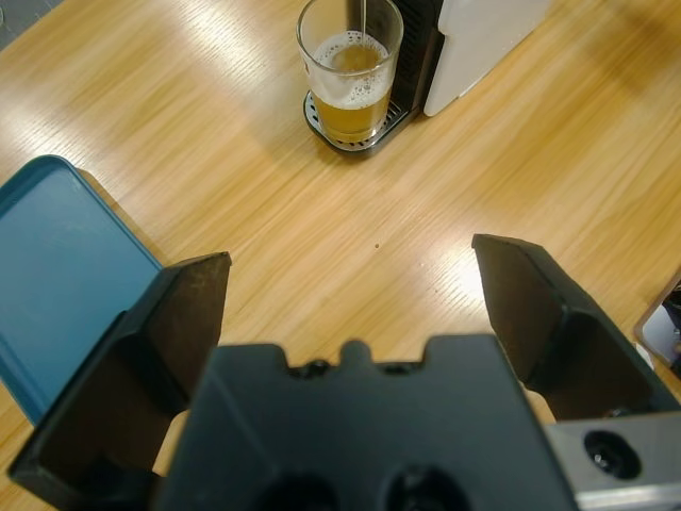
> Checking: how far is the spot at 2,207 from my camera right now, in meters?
0.305 m, roughly.
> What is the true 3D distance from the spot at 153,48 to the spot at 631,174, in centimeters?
51.4 cm
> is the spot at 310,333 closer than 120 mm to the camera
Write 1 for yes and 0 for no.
0
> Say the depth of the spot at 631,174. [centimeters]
Looks like 30.9 cm.
